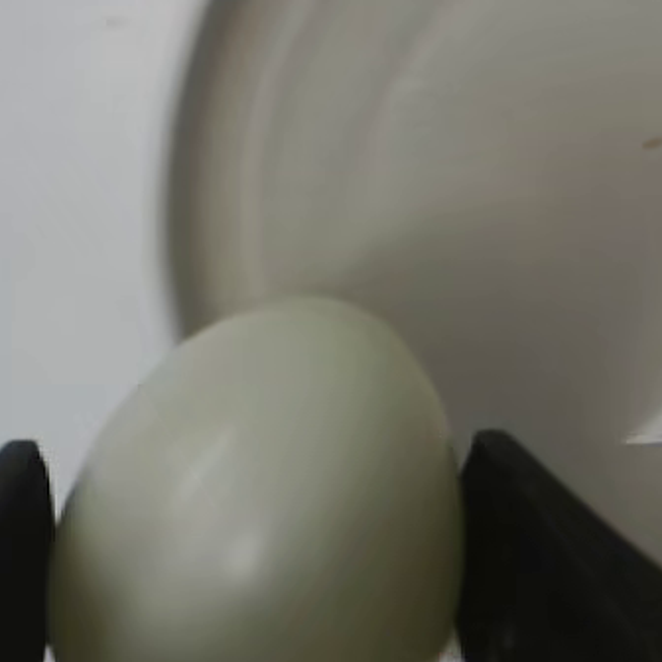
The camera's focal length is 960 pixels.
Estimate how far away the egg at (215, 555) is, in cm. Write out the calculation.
Real span ≈ 4.6 cm
Edges: (54, 555), (462, 555)
Apparent span = 462 - 54 = 408 px
Distance = focal length · real span / apparent span = 960 · 4.6 / 408 = 10.8 cm
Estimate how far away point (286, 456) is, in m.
0.103
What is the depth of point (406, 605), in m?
0.104
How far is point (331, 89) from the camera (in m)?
0.195
